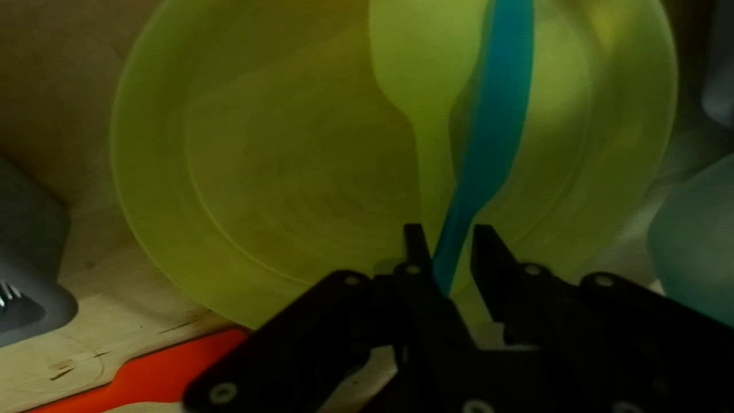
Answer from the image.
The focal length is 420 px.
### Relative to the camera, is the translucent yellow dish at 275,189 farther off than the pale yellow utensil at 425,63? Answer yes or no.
Yes.

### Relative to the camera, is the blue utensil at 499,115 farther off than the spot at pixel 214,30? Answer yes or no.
Yes.

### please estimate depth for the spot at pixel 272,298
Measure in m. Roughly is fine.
Approx. 0.19 meters.

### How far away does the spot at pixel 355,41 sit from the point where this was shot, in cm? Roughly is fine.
Approx. 13 centimeters.

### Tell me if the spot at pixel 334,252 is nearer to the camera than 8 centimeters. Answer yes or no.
No.

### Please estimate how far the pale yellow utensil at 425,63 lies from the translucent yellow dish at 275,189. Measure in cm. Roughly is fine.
Approx. 7 centimeters.

